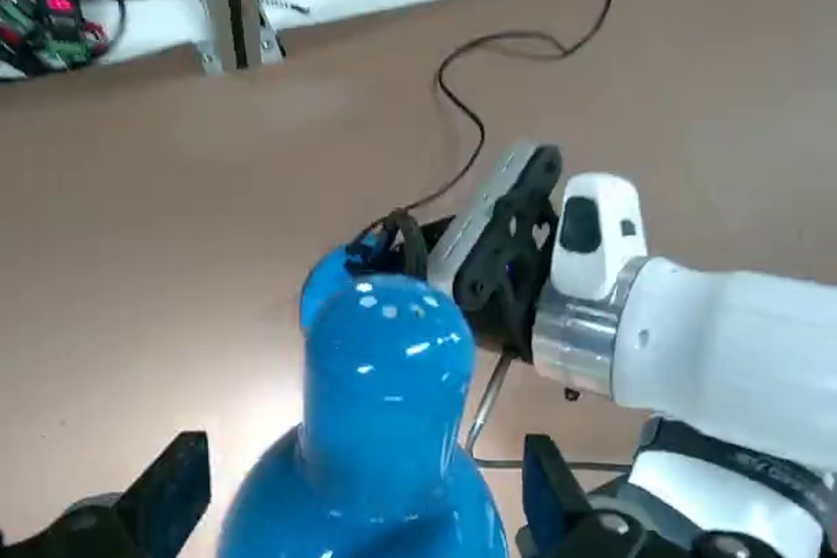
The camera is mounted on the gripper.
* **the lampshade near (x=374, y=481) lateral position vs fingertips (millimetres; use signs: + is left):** -3
